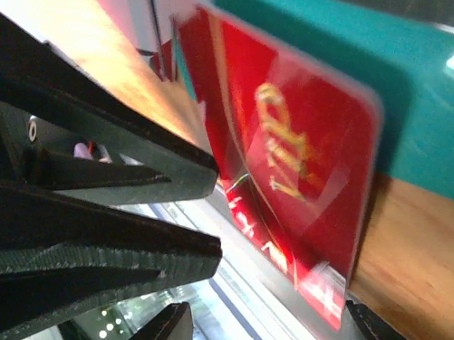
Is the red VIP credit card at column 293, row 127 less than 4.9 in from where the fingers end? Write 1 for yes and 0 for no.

1

